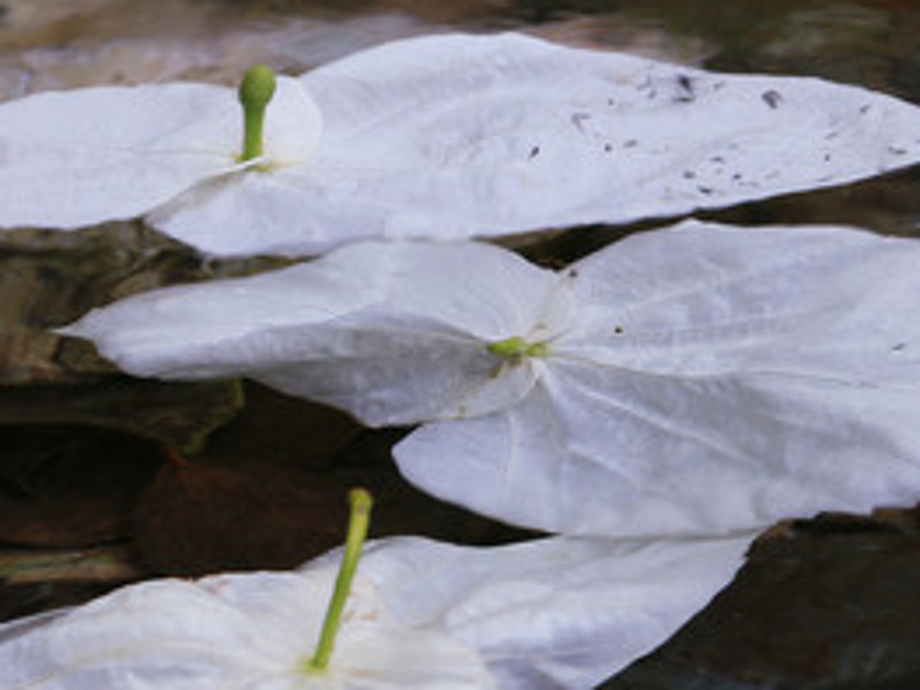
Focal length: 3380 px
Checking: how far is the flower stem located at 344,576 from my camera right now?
47.1cm
